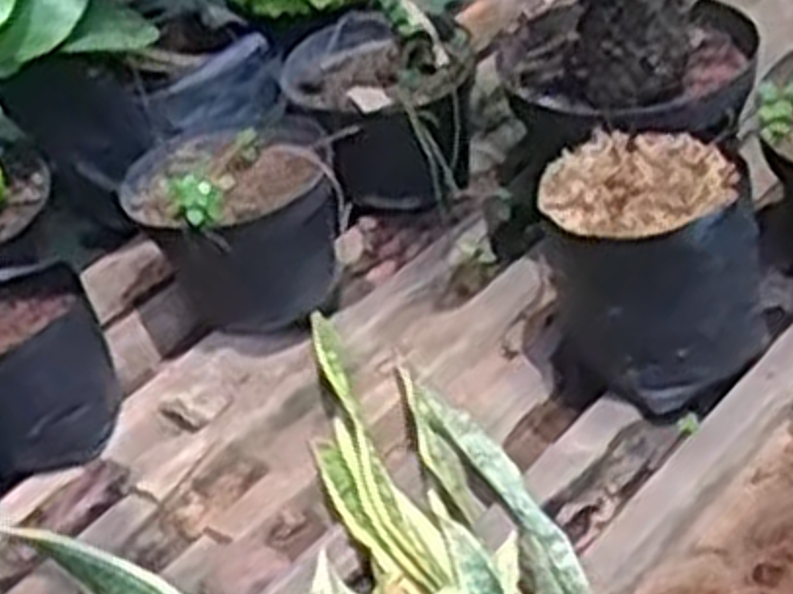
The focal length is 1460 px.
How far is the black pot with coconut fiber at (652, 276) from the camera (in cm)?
111.2
